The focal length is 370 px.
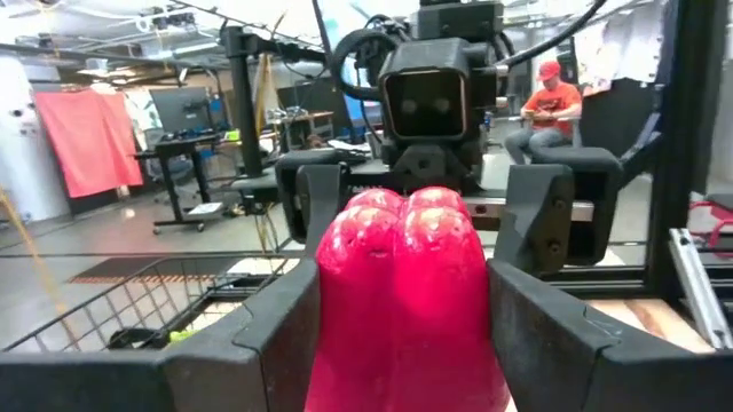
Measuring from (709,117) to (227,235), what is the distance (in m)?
3.678

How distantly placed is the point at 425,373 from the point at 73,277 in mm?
4025

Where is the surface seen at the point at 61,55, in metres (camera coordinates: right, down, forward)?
(-4.314, -2.154, 5.132)

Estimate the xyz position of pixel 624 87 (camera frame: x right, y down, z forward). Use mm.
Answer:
(2612, -1249, 3759)

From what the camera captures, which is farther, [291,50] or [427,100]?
[291,50]

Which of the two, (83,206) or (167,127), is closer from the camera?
(167,127)

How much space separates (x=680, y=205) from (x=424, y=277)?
22.04 inches

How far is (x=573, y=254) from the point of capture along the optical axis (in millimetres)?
194

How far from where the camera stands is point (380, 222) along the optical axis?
0.101m

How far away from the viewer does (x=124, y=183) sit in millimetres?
5336

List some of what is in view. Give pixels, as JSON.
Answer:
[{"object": "seated person", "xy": [550, 103]}]

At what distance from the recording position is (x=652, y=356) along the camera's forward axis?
0.180ft

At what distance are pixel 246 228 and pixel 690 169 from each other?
369.4 cm

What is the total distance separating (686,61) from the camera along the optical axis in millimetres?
434

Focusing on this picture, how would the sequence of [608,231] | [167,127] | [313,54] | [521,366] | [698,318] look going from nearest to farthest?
[521,366] → [608,231] → [698,318] → [313,54] → [167,127]

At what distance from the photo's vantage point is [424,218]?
10.0cm

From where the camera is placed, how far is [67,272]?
326.9 centimetres

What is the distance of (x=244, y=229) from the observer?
373.2cm
